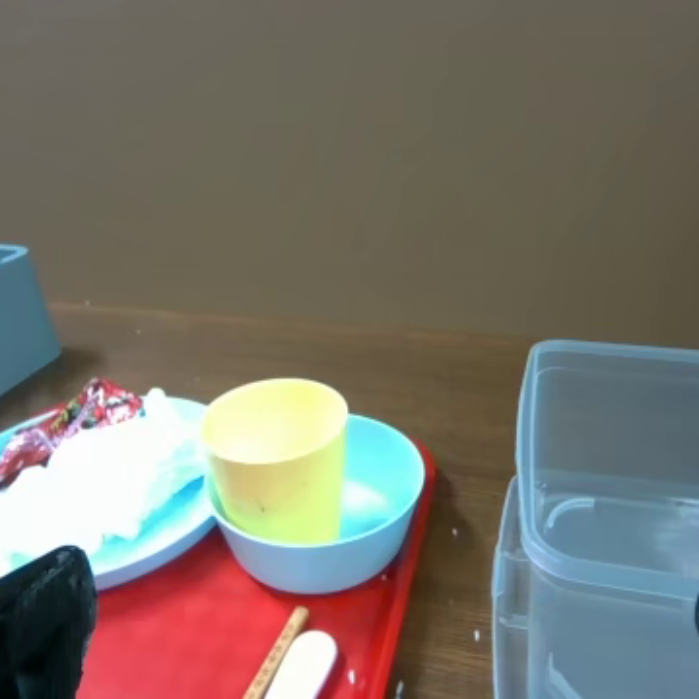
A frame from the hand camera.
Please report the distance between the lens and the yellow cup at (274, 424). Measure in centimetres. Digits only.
34.6

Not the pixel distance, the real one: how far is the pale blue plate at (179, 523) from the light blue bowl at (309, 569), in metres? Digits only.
0.101

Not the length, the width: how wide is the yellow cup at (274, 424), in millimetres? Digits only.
63

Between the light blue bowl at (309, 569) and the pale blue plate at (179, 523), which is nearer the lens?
light blue bowl

